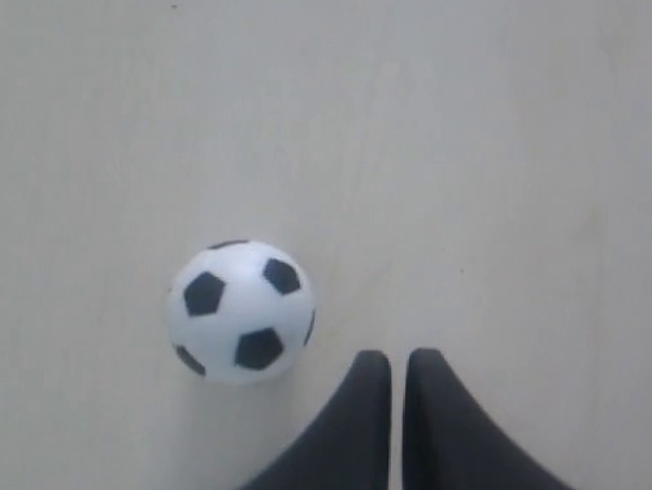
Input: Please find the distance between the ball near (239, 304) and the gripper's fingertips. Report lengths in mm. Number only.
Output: 47
